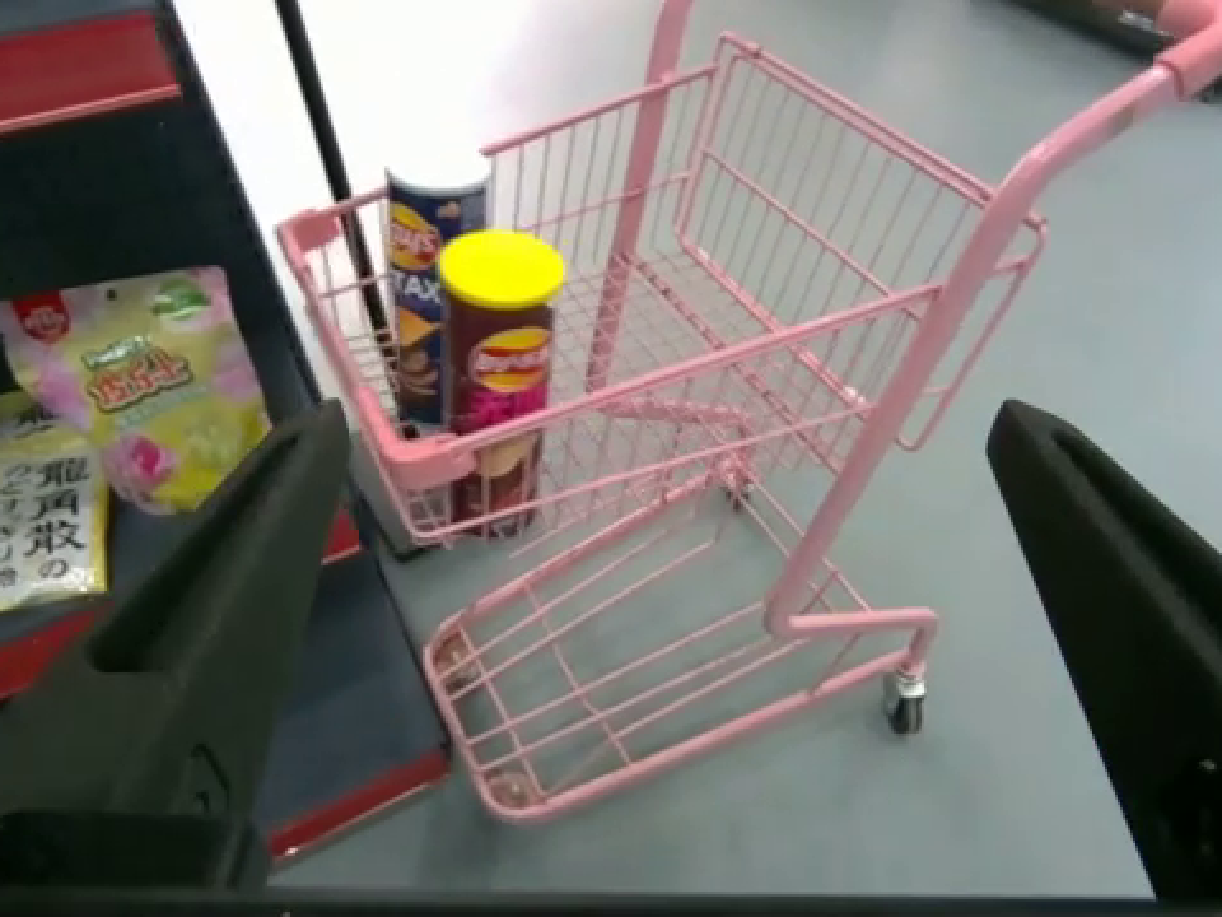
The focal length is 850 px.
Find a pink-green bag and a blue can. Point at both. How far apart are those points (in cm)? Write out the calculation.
Pink-green bag: at (146, 383), depth ~ 67.7 cm
Blue can: at (426, 230), depth ~ 55.6 cm
Gap across the image ~ 26.4 cm
Depth gap = 67.7 - 55.6 = 12.1 cm
Distance = sqrt(gap across the image**2 + depth gap**2) = sqrt(26.4**2 + 12.1**2) = 29.0 cm
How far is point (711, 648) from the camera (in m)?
1.203
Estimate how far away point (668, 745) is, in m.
1.115
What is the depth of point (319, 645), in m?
1.100
